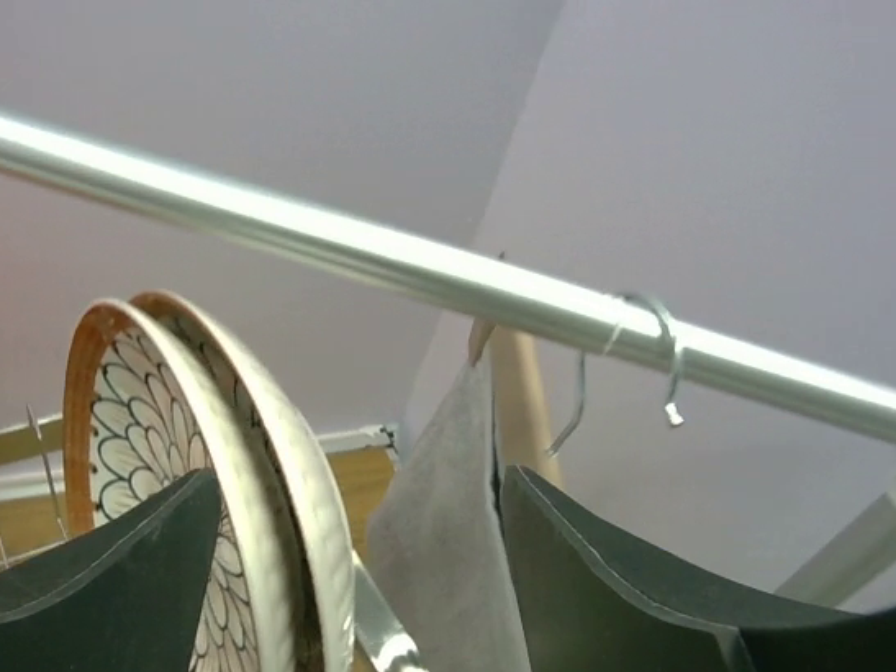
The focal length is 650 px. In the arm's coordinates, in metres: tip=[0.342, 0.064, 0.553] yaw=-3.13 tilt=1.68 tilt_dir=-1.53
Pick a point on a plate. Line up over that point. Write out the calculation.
Plate: at (148, 418)
Spot straight below the gripper: (317, 603)
Offset right in the picture ≈ -0.077 m
Offset up in the picture ≈ 0.111 m
Picture right, in the arm's axes = (cos(yaw), sin(yaw)) = (cos(-3.13), sin(-3.13)) = (-1.000, -0.012)
Picture up, in the arm's axes = (-sin(yaw), cos(yaw)) = (0.012, -1.000)
Move = offset right × picture right + offset up × picture up = -0.077 × (-1.000, -0.012) + 0.111 × (0.012, -1.000) = (0.078, -0.110) m
Goal = tip + move = (0.342, 0.064) + (0.078, -0.110) = (0.420, -0.046) m
Distance to move = √(0.078² + (-0.110)²) = 0.135 m
Lined up before the move (within 0.02 m)? 0.135 ≥ 0.02, so no
